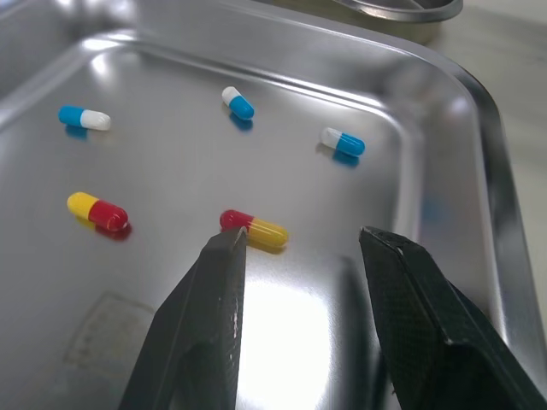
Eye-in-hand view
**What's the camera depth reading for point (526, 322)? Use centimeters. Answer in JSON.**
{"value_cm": 7.8}

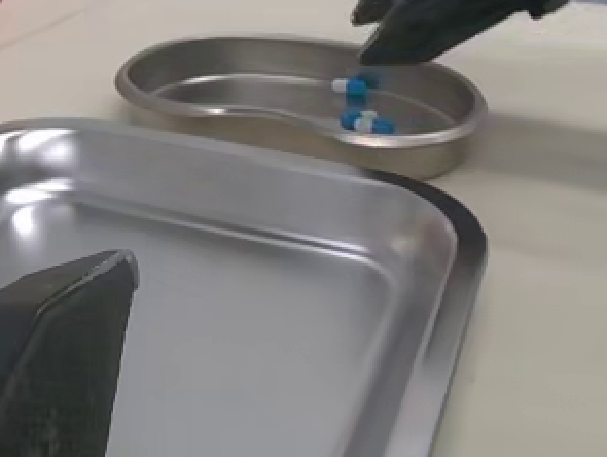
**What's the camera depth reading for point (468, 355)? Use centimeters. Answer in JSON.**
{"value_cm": 25.6}

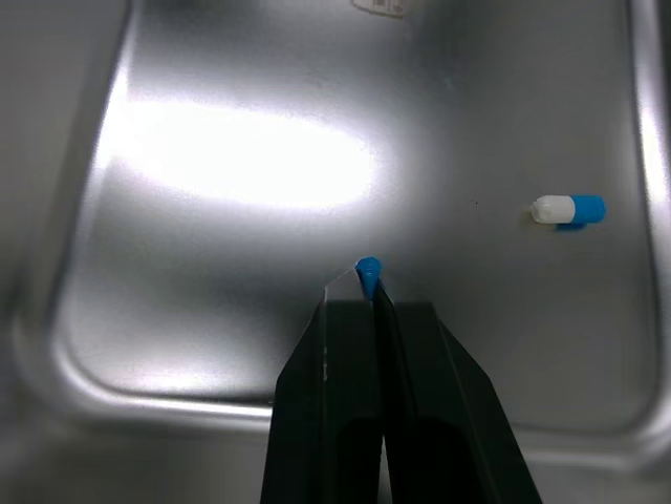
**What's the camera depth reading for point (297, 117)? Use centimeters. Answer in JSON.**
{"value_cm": 11.7}

